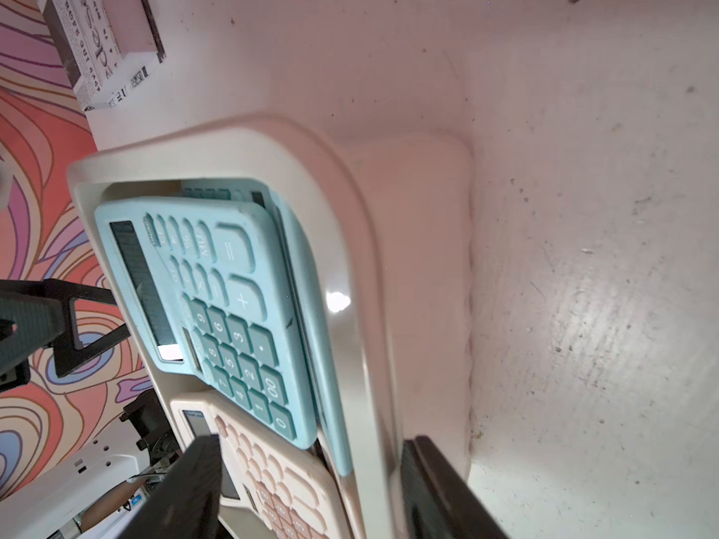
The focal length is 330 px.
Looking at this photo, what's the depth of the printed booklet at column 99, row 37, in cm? 29.0
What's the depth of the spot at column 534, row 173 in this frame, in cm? 17.9
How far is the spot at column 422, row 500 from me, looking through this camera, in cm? 8.6
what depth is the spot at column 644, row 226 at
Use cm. 16.5
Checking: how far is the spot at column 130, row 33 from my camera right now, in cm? 28.9
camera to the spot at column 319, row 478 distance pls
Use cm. 15.9
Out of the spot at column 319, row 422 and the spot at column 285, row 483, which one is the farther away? spot at column 285, row 483
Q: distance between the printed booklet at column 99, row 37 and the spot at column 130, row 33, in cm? 3.4
